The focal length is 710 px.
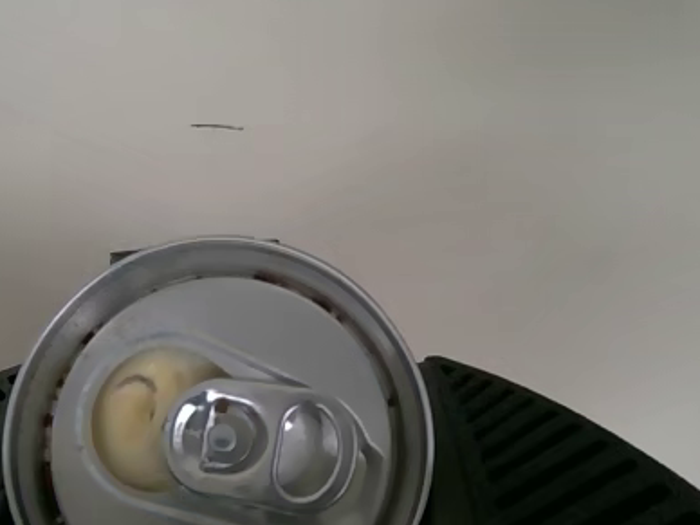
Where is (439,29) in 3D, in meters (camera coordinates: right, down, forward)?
(0.042, -0.112, 0.354)

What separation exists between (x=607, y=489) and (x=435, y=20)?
0.305 meters

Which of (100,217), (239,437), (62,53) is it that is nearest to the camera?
(239,437)

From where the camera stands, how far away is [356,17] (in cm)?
34.7

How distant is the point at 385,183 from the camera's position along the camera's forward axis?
0.319 metres

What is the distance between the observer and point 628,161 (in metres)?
0.351

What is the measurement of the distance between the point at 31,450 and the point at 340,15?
29.4 cm

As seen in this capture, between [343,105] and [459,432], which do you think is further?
[343,105]

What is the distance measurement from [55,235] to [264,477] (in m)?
0.220

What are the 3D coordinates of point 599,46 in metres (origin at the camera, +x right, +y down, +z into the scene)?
(0.124, -0.107, 0.372)

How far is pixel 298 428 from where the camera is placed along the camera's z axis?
94 millimetres

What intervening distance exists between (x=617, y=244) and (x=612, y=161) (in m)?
0.042

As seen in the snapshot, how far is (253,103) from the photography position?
318 millimetres

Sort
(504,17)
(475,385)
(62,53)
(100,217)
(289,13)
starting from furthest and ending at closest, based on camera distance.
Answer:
(504,17) > (289,13) > (62,53) > (100,217) > (475,385)

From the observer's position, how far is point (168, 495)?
9.1 cm

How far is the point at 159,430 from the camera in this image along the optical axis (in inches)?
3.70

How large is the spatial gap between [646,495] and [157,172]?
0.250m

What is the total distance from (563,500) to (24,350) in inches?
9.05

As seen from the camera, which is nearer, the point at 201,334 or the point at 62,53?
the point at 201,334

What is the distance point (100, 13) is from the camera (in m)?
0.318

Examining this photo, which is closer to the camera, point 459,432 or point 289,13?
point 459,432

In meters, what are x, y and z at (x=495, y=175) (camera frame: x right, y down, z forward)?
(0.065, -0.039, 0.332)

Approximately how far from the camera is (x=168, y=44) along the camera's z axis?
320 millimetres
